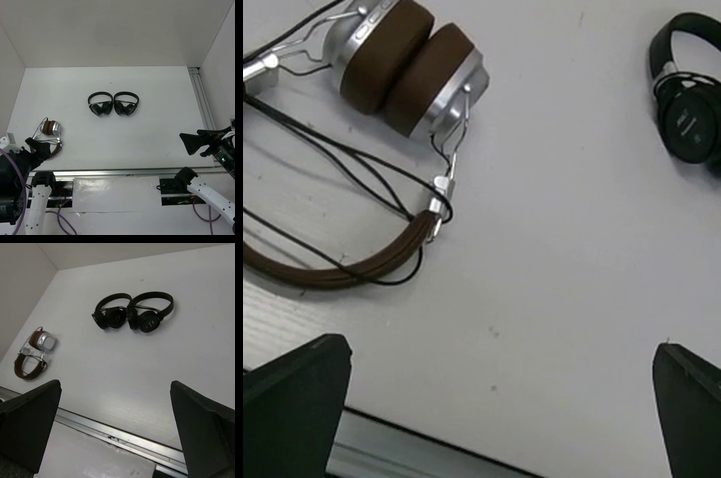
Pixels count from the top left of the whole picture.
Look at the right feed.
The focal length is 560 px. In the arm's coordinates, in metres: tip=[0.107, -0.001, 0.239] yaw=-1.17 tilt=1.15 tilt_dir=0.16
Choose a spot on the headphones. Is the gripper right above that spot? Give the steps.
Headphones: at (400, 60)
Where the gripper would land: (343, 379)
Error right in the image ~ 0.009 m
Error up in the image ~ 0.188 m
Image right, in the arm's axes = (cos(yaw), sin(yaw)) = (cos(-1.17), sin(-1.17)) = (0.390, -0.921)
Image up, in the arm's axes = (-sin(yaw), cos(yaw)) = (0.921, 0.390)
Move = error right * image right + error up * image up = 0.009 * (0.390, -0.921) + 0.188 * (0.921, 0.390) = (0.177, 0.065) m
Target = tip + move = (0.107, -0.001) + (0.177, 0.065) = (0.284, 0.064) m
Distance to move = sqrt(0.177**2 + 0.065**2) = 0.189 m
Lined up (within 0.02 m)? 0.189 >= 0.02, so no
